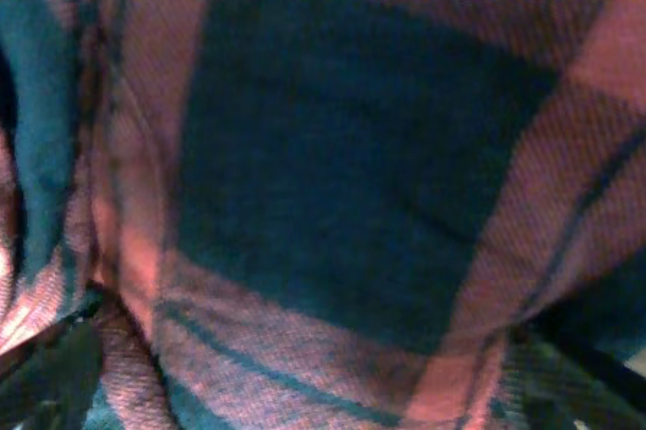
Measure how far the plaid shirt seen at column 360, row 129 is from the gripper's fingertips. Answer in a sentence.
Measured from the fingertips, the plaid shirt is 4.8 cm away.
